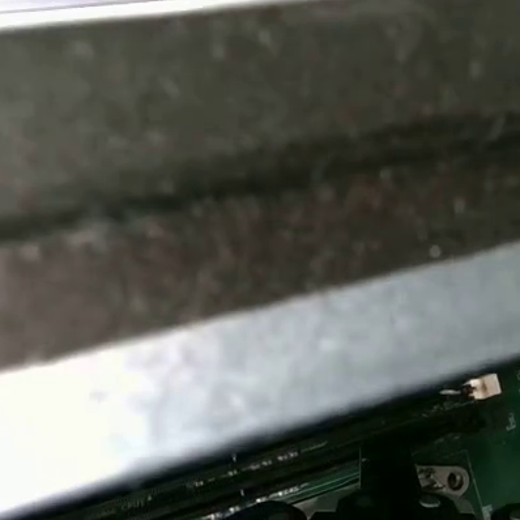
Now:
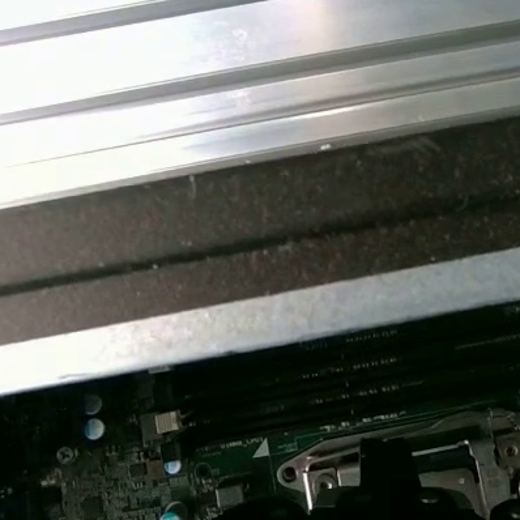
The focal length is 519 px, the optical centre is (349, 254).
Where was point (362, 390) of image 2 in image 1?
[253, 462]
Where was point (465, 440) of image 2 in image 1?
hidden
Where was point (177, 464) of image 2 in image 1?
out of view
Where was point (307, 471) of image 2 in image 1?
out of view
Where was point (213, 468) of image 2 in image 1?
out of view
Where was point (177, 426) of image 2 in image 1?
out of view
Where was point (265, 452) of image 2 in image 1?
out of view
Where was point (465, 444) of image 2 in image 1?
hidden
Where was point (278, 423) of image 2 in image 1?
out of view
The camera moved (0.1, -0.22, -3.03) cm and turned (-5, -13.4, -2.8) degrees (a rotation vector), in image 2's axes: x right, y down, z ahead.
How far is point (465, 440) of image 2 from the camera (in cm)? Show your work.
In image 1: hidden, so can't triangulate
Estimated depth ≈ 18.9 cm
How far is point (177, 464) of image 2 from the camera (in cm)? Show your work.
In image 1: out of view, so can't triangulate
Estimated depth ≈ 18.6 cm
